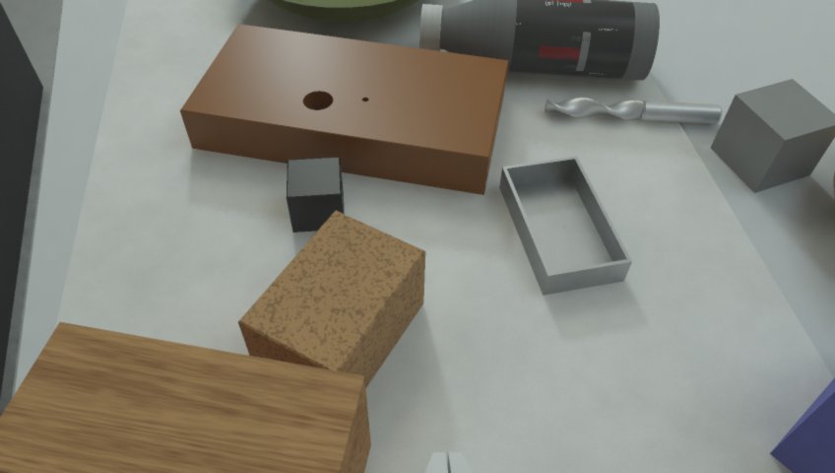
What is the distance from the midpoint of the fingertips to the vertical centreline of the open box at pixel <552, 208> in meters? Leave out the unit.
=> 0.194
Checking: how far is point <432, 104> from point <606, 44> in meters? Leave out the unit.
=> 0.121
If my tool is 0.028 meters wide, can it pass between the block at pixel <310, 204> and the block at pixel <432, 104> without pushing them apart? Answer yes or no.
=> No
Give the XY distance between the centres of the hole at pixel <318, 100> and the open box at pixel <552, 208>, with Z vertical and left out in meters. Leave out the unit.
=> 0.153
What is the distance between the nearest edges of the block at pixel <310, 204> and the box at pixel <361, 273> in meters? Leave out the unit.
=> 0.024
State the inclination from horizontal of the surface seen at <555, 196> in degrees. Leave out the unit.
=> 0
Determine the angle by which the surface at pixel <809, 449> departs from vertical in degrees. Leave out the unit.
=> 0
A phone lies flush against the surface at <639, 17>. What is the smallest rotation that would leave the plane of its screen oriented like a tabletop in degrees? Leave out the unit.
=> 19
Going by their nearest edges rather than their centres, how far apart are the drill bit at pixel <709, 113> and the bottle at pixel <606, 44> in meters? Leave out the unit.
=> 0.020
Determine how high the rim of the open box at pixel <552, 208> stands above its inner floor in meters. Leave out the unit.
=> 0.015
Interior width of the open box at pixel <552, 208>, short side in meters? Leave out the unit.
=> 0.040
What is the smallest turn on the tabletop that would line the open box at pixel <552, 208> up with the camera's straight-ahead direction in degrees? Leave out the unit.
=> 13
